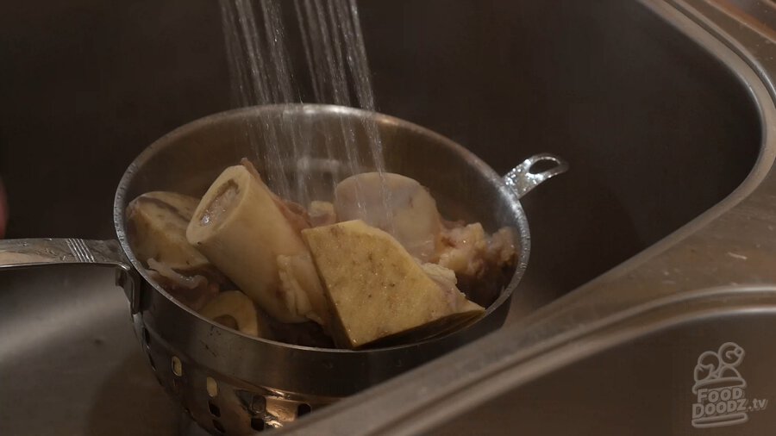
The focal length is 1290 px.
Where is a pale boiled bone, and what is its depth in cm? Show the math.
Position in the image: (252, 241)
Endpoints: (215, 179), (300, 320)
Size in pixels = √((300 - 215)² + (320 - 179)²) = 165 px
Real size ≈ 8.2 cm
Depth = focal length · real size / size in pixels = 1290 · 8.2 / 165 = 64.1 cm
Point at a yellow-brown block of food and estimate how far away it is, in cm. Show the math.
Position in the image: (378, 284)
Endpoints: (302, 234), (476, 314)
Size in pixels = √((476 - 302)² + (314 - 234)²) = 192 px
Real size ≈ 9.1 cm
Depth = focal length · real size / size in pixels = 1290 · 9.1 / 192 = 61.1 cm
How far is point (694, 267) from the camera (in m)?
0.582
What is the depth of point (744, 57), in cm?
73.0
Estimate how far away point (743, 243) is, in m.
0.597
